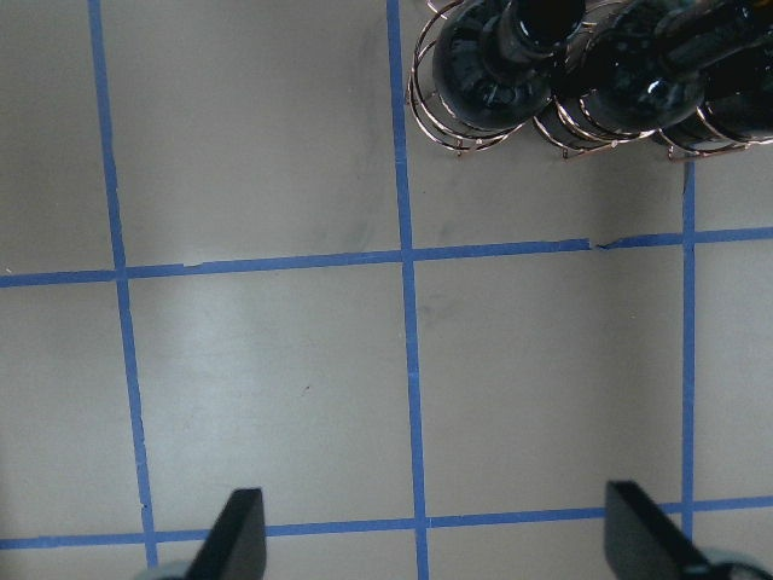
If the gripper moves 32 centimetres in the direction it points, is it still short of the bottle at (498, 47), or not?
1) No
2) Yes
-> 1
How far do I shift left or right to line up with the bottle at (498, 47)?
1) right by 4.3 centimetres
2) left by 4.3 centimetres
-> 1
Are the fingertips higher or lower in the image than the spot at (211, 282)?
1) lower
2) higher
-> 1
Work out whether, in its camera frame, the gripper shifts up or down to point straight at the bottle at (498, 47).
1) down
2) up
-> 2
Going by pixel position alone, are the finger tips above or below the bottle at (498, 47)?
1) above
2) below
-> 2
